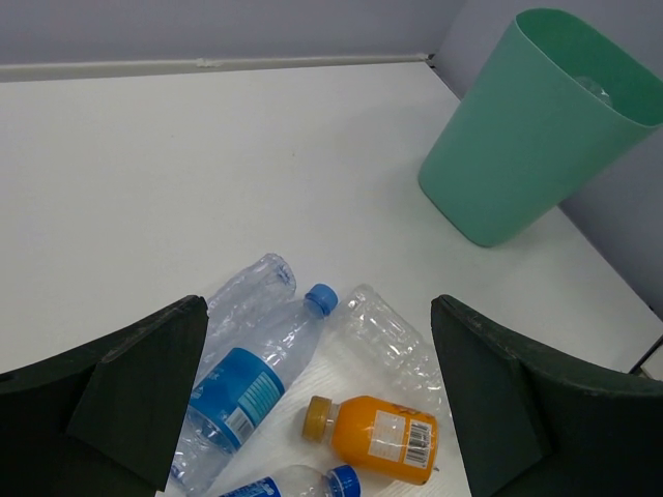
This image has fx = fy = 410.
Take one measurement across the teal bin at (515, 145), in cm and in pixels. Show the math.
True size ~ 31.5 cm
Opposite edges: (464, 234), (611, 42)
Size in pixels = sqrt((611 - 464)**2 + (234 - 42)**2) = 242 px
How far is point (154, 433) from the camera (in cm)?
10.6
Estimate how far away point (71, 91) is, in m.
0.515
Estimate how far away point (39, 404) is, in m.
0.066
